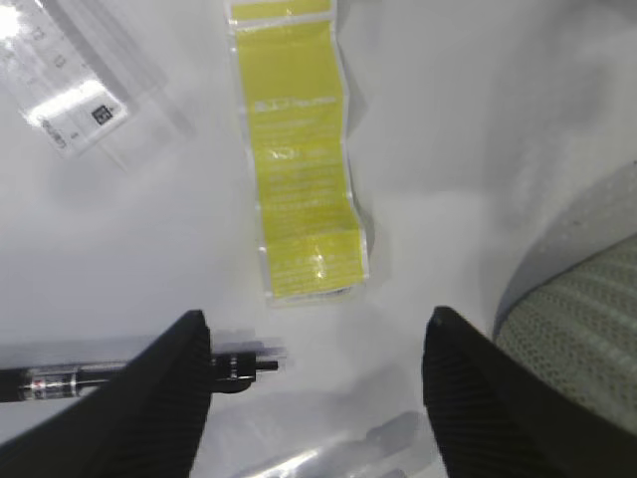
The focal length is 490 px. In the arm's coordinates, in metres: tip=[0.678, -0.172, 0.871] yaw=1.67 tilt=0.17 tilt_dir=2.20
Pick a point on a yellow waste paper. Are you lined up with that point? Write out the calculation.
Yellow waste paper: pixel (299, 169)
Going straight down, the gripper lands at: (290, 242)
Error right in the image ≈ 0.006 m
Error up in the image ≈ 0.021 m
Image right, in the arm's axes = (cos(yaw), sin(yaw)) = (cos(1.67), sin(1.67)) = (-0.099, 0.995)
Image up, in the arm's axes = (-sin(yaw), cos(yaw)) = (-0.995, -0.099)
Move = error right × image right + error up × image up = 0.006 × (-0.099, 0.995) + 0.021 × (-0.995, -0.099) = (-0.021, 0.004) m
Goal = tip + move = (0.678, -0.172) + (-0.021, 0.004) = (0.657, -0.168) m
Length of the move = √((-0.021)² + 0.004²) = 0.021 m
Lined up (within 0.02 m)? 0.021 ≥ 0.02, so no
